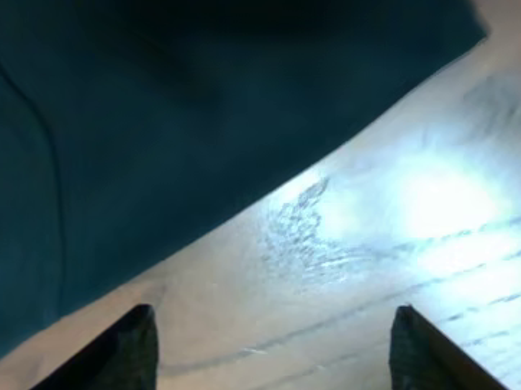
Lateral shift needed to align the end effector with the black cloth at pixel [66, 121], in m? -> Maybe 0.065 m left.
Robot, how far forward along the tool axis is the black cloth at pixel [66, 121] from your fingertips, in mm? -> 67 mm more.
